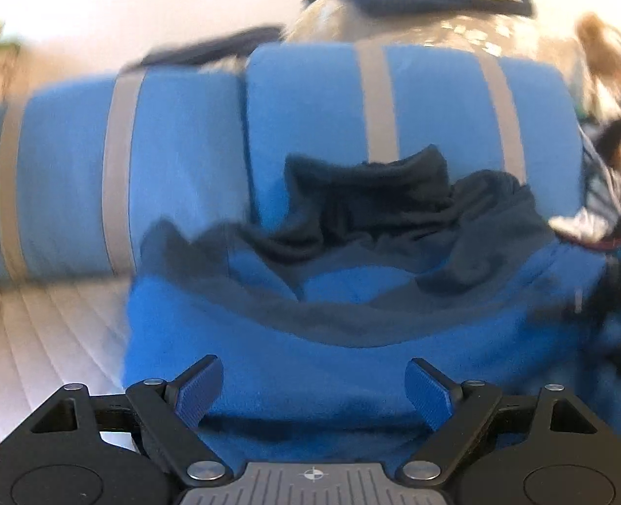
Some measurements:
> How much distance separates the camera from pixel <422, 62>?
50.4 cm or so.
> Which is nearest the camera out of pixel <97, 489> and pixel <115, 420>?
Should be pixel <97, 489>.
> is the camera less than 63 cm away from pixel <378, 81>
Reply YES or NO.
YES
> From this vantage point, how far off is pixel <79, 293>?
Roughly 46.7 cm from the viewpoint.
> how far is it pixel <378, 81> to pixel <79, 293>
Roughly 54.7 cm in a straight line.
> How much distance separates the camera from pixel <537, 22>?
It's roughly 58.3 cm from the lens.
